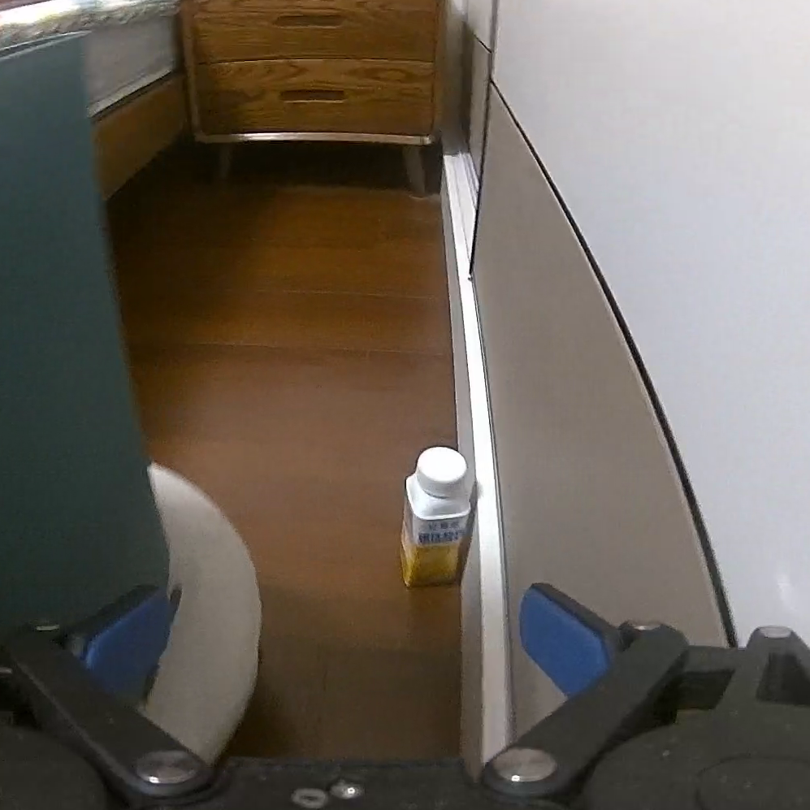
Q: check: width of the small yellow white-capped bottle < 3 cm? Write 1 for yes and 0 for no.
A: 0
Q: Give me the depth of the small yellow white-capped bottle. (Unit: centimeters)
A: Roughly 46.5 cm from the viewpoint.
